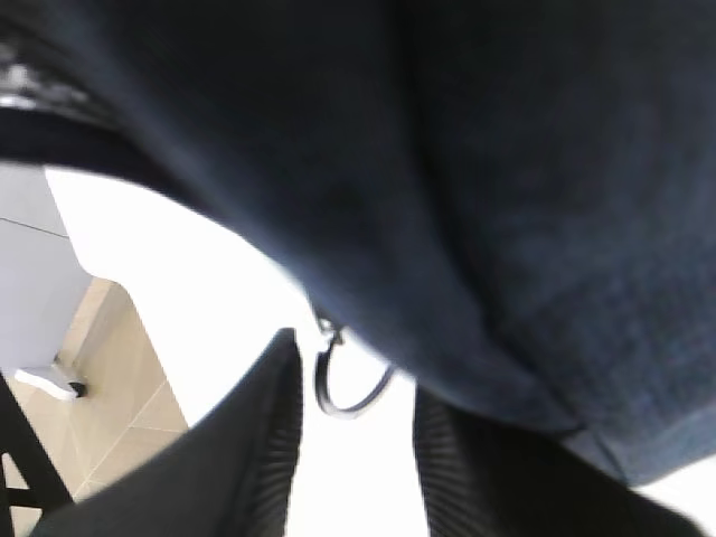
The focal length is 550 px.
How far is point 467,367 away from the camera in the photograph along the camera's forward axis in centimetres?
7.6

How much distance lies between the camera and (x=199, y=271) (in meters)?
0.293

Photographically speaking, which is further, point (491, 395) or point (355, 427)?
point (355, 427)

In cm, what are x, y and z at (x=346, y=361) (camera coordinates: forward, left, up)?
(22.3, 0.6, -4.6)

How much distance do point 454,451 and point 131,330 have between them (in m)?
1.823

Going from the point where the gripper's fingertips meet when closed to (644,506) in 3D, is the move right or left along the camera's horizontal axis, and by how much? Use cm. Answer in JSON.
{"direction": "right", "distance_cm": 3.2}

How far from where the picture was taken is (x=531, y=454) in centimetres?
7.3

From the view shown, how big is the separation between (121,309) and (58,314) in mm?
212

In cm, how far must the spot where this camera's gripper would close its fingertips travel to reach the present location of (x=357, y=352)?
10.1

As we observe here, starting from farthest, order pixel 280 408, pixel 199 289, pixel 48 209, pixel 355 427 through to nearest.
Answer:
pixel 48 209
pixel 199 289
pixel 355 427
pixel 280 408

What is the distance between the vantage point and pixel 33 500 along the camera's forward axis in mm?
377

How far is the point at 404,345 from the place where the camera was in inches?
3.01

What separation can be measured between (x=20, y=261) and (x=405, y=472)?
1.759 m

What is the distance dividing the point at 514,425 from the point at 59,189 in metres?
0.418

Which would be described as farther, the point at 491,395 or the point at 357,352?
the point at 357,352

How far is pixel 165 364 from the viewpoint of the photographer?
0.288 m

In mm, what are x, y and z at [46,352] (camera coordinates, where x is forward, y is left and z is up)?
(1843, 1046, -349)

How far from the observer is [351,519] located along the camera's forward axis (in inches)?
7.97

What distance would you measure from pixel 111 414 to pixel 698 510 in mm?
1810

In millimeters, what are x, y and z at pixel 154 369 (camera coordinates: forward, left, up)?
(1619, 603, -356)

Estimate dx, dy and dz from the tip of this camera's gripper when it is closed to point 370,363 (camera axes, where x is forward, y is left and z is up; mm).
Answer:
(95, -5, -20)

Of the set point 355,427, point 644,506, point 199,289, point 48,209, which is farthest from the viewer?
point 48,209

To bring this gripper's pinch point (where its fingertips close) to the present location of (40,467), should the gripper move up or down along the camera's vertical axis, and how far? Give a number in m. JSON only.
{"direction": "down", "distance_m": 0.126}

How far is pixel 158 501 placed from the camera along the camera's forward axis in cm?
6.1

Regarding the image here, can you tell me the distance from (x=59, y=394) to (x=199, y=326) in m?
1.777

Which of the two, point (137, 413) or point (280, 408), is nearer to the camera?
point (280, 408)

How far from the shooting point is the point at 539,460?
0.071 m
